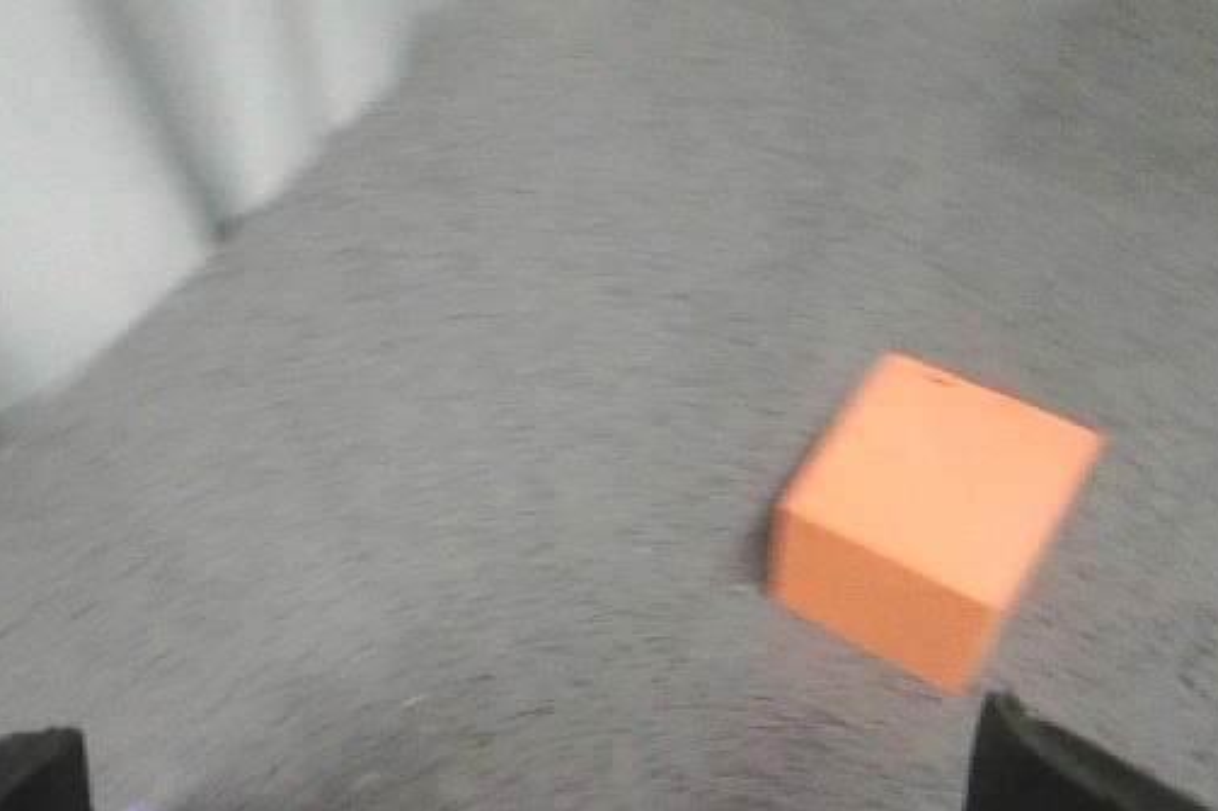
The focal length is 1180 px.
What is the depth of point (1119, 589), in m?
0.35
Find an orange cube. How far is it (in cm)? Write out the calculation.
Location: (916, 519)
Edges: (848, 637), (987, 390)
Size in pixels = sqrt((987 - 848)^2 + (637 - 390)^2) = 283 px
Actual size ≈ 8.0 cm
Distance from the camera = focal length * actual size / size in pixels = 1180 * 8.0 / 283 = 33.4 cm
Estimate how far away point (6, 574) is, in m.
0.42
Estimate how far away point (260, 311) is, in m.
0.47
